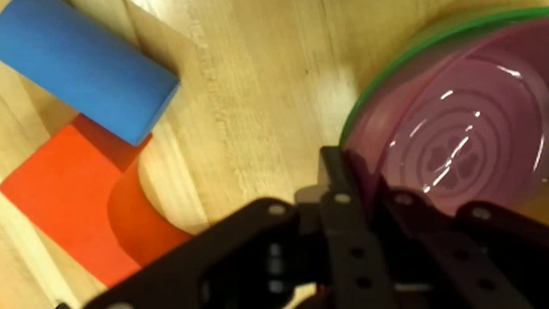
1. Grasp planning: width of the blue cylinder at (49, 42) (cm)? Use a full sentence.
The physical width of the blue cylinder at (49, 42) comes out to 3.8 cm.
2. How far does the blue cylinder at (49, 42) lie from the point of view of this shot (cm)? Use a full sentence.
The blue cylinder at (49, 42) sits 20.2 cm from the camera.
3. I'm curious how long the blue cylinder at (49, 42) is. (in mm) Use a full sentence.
At full length, the blue cylinder at (49, 42) measures close to 80 mm.
